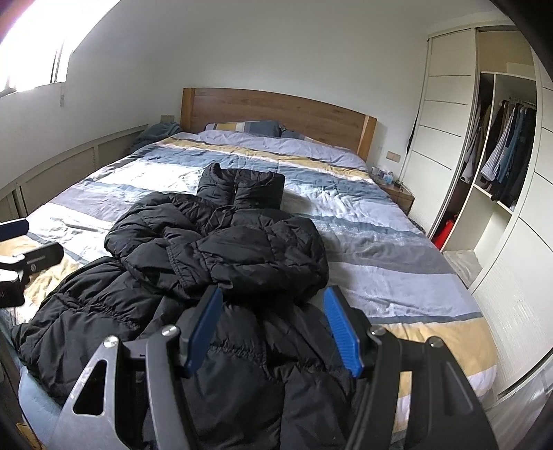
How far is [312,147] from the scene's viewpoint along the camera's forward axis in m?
1.576

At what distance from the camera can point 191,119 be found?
1.760m

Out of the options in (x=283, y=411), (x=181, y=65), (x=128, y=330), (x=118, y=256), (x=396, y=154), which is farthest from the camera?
(x=396, y=154)

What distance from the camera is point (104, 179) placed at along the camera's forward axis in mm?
756

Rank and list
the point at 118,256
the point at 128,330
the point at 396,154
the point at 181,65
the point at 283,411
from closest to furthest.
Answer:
the point at 283,411, the point at 128,330, the point at 118,256, the point at 181,65, the point at 396,154

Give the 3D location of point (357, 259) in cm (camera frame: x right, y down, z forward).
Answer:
(23.9, 7.5, 56.7)

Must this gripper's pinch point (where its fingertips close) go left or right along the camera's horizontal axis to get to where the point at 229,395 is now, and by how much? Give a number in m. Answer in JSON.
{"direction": "left", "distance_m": 0.052}

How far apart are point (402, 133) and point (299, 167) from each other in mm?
1420

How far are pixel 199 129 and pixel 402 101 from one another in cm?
207.4

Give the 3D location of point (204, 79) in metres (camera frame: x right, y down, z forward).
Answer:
(-0.667, -1.482, 1.585)

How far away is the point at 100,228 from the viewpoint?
48.0 cm

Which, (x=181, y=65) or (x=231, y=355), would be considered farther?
(x=181, y=65)

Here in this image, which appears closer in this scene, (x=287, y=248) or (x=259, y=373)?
(x=259, y=373)

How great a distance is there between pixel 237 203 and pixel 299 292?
37.0cm

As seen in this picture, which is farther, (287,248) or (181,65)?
(181,65)

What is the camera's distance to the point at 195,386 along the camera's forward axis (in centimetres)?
19.4

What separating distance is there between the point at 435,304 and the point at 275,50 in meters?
2.167

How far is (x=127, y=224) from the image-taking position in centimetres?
39.2

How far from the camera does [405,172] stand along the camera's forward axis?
1.903 metres

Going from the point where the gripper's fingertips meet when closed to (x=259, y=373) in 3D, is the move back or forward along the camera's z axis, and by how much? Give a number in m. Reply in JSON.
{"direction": "forward", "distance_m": 0.103}

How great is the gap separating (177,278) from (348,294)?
0.365 metres

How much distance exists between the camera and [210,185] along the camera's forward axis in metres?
0.680

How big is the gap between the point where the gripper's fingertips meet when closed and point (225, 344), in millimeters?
187

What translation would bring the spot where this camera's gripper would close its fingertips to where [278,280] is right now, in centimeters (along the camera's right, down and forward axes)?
(0.7, 4.4, 22.6)

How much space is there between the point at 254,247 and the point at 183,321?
1.025 ft

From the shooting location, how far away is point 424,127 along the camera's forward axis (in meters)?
1.518

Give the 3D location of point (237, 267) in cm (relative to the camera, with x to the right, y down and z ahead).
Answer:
(-5.9, 5.7, 34.5)
